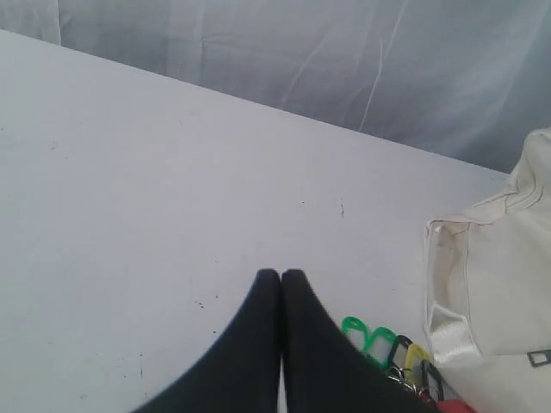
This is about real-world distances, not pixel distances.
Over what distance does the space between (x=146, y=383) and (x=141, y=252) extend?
122mm

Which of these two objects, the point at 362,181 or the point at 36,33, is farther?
the point at 36,33

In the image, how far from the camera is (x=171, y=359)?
0.290m

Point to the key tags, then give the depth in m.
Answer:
(387, 348), 0.343 m

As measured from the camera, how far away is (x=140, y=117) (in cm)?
58.4

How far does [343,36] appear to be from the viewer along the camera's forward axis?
0.751m

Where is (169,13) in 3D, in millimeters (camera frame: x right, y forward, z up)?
(-193, 787, 320)

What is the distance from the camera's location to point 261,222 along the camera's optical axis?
1.467ft

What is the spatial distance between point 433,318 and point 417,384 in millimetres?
60

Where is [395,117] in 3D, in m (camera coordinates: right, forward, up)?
(0.228, 0.797, 0.131)

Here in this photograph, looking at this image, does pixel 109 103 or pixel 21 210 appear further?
pixel 109 103

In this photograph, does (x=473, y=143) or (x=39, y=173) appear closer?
(x=39, y=173)

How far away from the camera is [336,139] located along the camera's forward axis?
68.5cm

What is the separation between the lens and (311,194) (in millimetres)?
520

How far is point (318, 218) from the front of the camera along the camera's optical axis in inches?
18.96

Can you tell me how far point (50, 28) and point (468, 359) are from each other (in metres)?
0.895

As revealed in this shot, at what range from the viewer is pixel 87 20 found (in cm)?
81.8

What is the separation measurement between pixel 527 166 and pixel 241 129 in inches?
14.57
